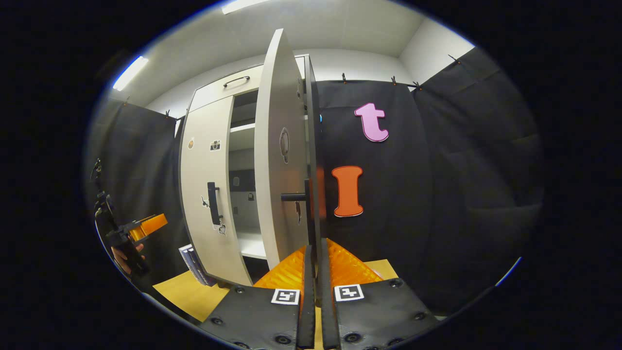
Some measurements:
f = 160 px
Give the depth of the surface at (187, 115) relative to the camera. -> 25.5 cm
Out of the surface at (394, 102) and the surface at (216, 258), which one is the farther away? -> the surface at (394, 102)
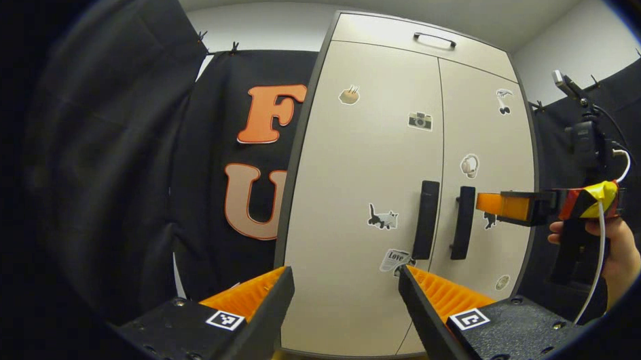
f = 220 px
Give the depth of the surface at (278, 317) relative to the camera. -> 10.9 cm
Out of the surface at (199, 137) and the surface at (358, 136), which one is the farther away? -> the surface at (199, 137)
